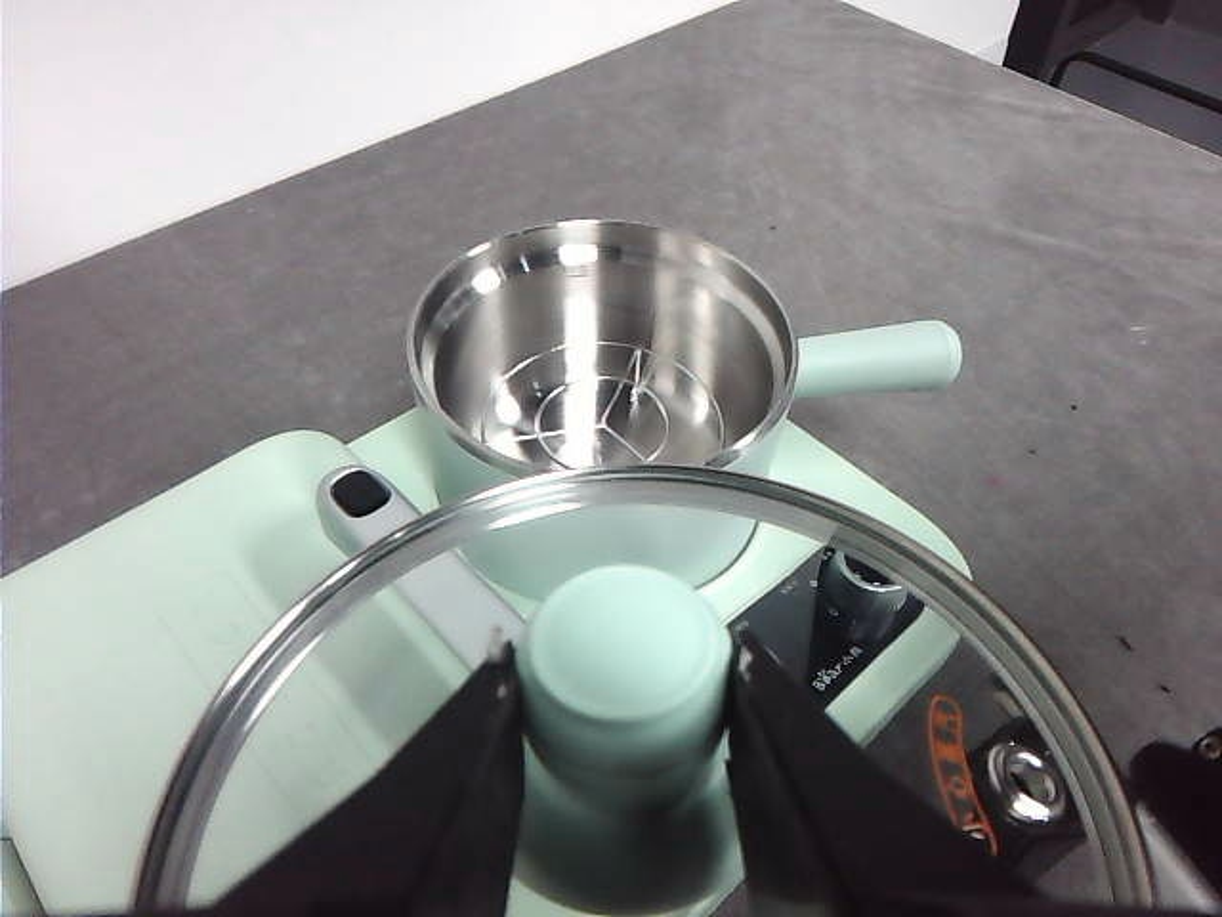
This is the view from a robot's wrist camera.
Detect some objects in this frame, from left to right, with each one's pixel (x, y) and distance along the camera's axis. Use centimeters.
mint green electric stove: [117, 639]; 31.4 cm
mint green saucepan: [581, 342]; 41.7 cm

